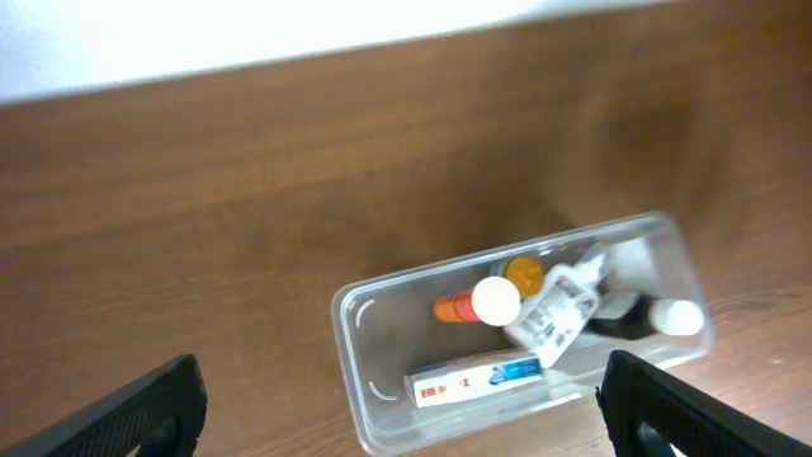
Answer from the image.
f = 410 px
[request] How far is it, along the gripper's heading, from the fingertips to the container located at (393, 340)?
[reply] 25.7 cm.
[request] Give me the side offset to the container located at (393, 340), measured from the fingertips.
[reply] 1.3 cm to the left.
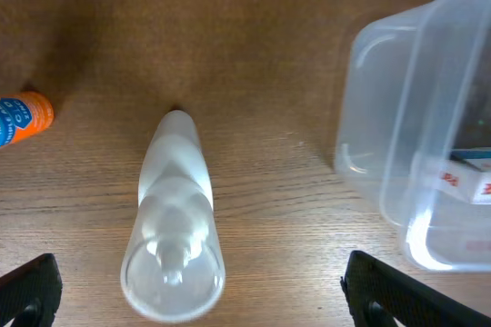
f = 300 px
[request] How far is it, along the gripper's heading, from the fingertips to the container located at (421, 66)?
[reply] 14.7 cm.
[request] Give me the side offset to the white bottle located at (173, 266), measured from the fingertips.
[reply] 0.8 cm to the left.
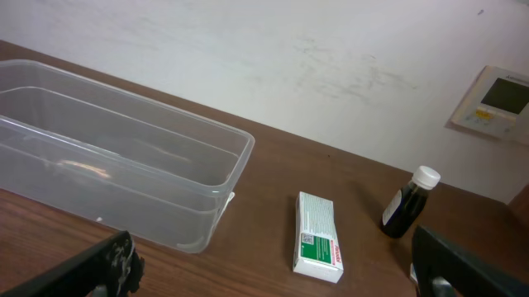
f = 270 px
[request] How far is it, along the gripper's heading, from the fingertips to the container located at (129, 162)?
[reply] 13.8 cm.
[request] Give me the side offset to the box located at (318, 263), measured from the fingertips.
[reply] 6.0 cm to the right.
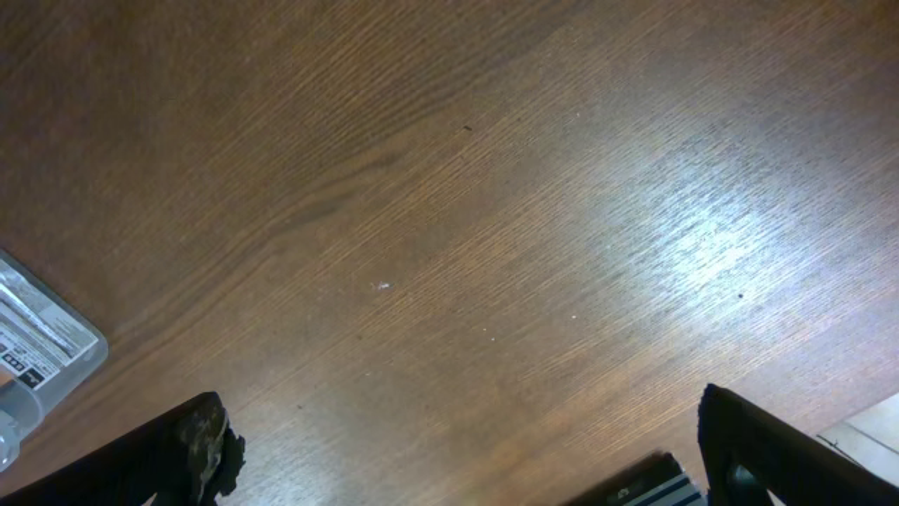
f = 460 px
[request] How far is it, along the gripper's heading, from the fingertips to the container located at (54, 350)?
[reply] 15.4 cm.
[request] Give me the side offset to the container located at (54, 350), measured from the fingertips.
[reply] 24.2 cm to the left.
